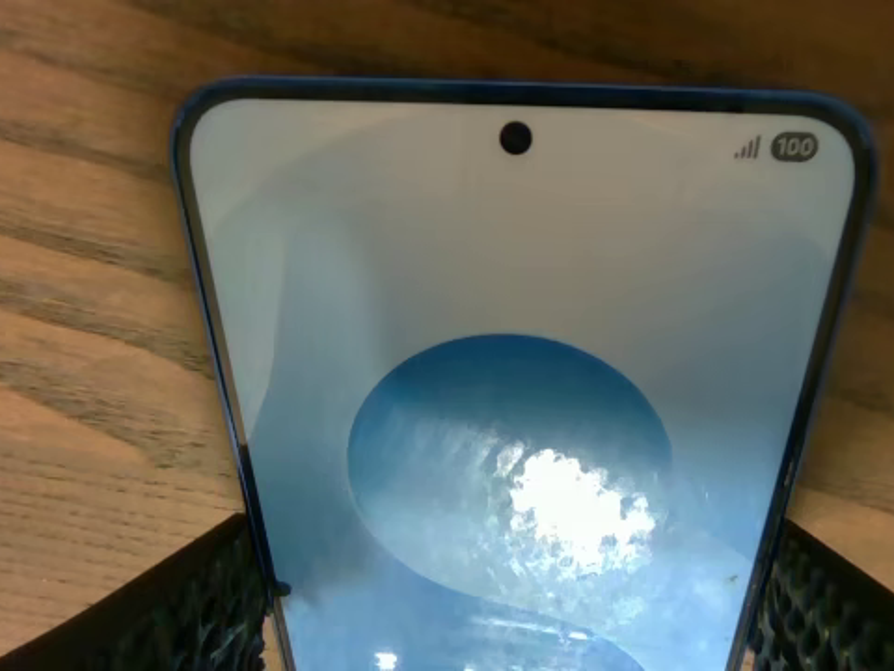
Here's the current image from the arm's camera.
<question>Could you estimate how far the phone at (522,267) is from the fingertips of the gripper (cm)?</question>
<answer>Approximately 4.8 cm.</answer>
